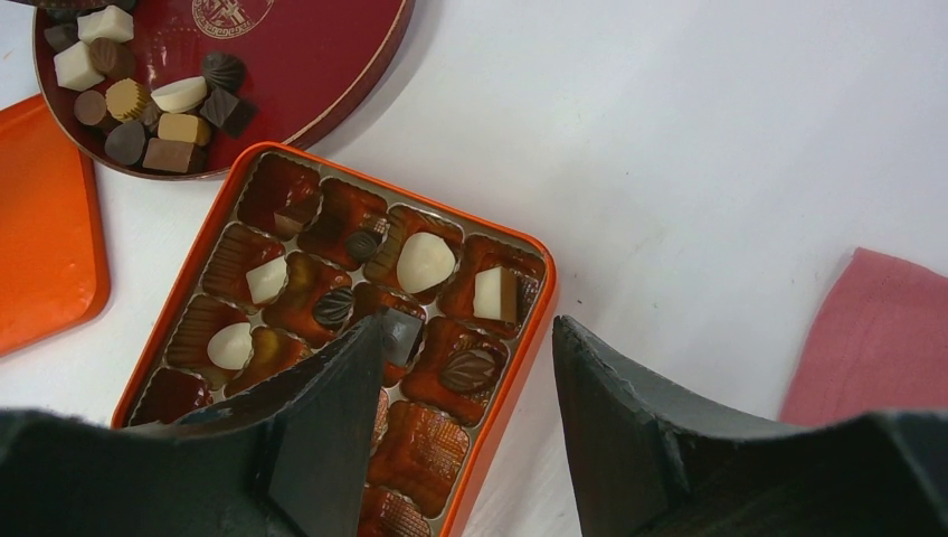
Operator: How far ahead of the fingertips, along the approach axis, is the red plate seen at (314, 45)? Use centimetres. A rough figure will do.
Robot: 24 cm.
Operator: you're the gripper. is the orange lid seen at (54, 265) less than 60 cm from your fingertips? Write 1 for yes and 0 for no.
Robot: 1
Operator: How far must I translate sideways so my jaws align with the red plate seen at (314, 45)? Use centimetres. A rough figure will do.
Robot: Left: 11 cm.
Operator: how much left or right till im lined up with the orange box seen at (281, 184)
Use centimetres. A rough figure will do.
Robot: Left: 11 cm.
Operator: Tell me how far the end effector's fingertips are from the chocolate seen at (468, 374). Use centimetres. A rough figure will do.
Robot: 11 cm.
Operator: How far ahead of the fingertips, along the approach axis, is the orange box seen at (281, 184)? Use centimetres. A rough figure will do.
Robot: 13 cm.
